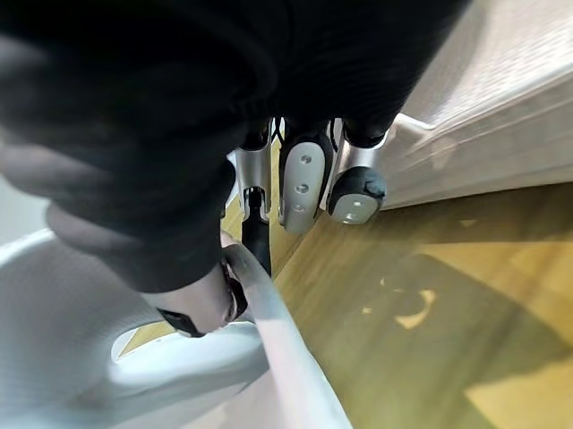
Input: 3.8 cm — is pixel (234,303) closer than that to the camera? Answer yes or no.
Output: No.
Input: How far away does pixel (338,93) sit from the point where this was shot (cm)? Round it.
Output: Approx. 7 cm.
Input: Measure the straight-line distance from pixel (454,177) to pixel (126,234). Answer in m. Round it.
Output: Approx. 0.10 m.
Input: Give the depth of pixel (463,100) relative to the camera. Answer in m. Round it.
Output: Approx. 0.11 m.
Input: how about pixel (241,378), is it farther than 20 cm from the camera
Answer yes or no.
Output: No.
